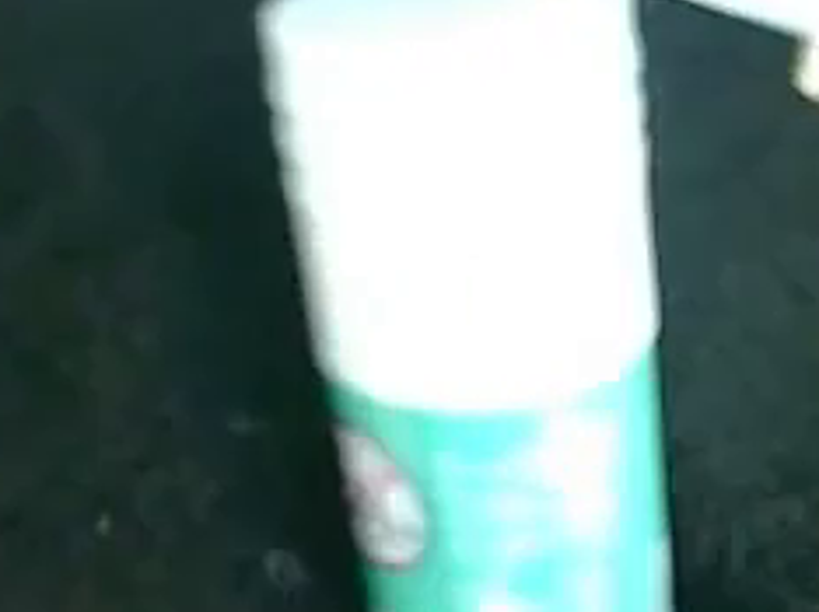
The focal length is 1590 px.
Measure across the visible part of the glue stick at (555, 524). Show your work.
Physical size ≈ 2.4 cm
Opposite edges: (361, 554), (662, 509)
Size in the image = √((662 − 361)² + (554 − 509)²) = 304 px
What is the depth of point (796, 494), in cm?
13.2
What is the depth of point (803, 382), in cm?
12.7
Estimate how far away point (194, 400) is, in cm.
13.2
